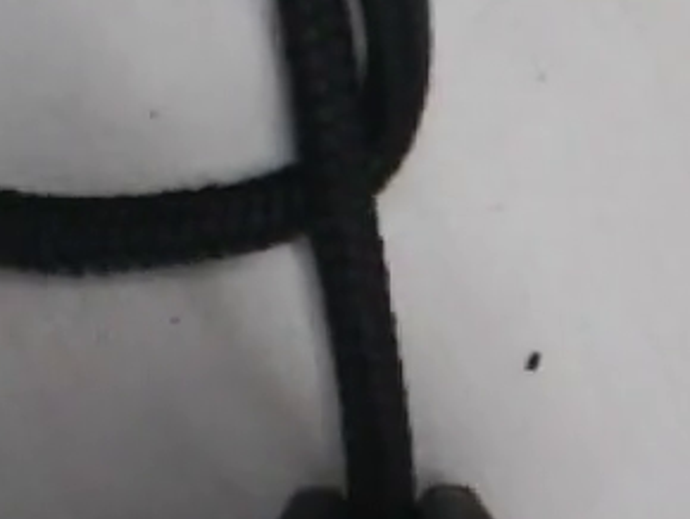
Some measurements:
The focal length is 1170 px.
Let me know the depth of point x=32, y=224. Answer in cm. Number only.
11.5
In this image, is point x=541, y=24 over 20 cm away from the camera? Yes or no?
no
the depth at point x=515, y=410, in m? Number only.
0.138
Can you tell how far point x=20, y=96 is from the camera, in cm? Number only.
12.0
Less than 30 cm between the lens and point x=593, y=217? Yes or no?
yes
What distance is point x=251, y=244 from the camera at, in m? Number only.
0.121
